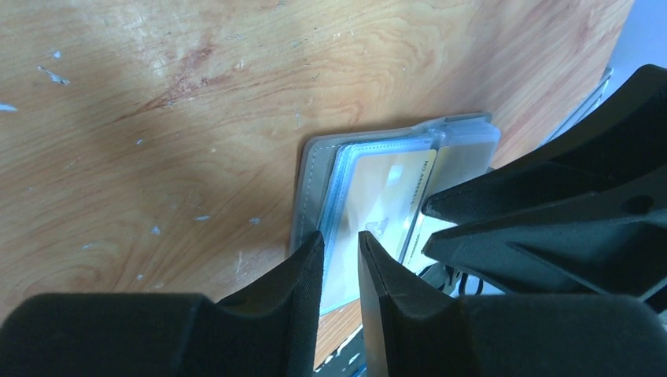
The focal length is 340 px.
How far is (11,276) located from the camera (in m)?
0.079

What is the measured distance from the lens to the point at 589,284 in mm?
141

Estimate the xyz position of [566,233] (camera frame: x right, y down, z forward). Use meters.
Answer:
(0.093, 0.017, 0.137)

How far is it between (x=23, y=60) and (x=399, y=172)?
132mm

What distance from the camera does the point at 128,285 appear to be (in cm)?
10.1

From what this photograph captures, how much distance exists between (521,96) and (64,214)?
0.290 metres

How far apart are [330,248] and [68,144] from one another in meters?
0.104

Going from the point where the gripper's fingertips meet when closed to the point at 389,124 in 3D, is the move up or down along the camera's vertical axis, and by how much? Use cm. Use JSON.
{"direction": "up", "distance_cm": 5.0}

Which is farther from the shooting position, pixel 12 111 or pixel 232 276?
pixel 232 276

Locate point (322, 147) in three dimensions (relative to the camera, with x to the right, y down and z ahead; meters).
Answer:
(-0.006, -0.017, 0.129)

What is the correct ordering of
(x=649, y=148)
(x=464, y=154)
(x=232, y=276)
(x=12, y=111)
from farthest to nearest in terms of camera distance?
(x=464, y=154) → (x=649, y=148) → (x=232, y=276) → (x=12, y=111)

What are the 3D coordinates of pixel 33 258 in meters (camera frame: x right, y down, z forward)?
(-0.073, 0.016, 0.080)

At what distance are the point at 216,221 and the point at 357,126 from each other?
2.68 inches

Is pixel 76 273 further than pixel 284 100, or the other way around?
pixel 284 100

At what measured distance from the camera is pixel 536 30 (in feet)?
0.752

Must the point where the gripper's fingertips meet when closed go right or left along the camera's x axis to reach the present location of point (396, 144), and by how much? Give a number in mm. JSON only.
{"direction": "right", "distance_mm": 25}

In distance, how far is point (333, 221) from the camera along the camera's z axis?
5.79 inches

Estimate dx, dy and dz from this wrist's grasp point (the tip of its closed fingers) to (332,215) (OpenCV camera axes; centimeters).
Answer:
(-0.2, -0.8, -0.4)

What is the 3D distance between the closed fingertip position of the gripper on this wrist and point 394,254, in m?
0.058

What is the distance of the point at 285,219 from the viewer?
137 mm

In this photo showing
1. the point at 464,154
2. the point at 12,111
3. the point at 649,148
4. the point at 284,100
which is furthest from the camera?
the point at 464,154

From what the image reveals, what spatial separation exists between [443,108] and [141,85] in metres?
0.150

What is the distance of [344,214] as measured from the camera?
150 millimetres

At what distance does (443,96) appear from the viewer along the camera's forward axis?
181 mm

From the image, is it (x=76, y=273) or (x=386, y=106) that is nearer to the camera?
(x=76, y=273)

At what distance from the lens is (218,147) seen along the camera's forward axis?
10.2 cm

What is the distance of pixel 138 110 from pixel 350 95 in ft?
0.243
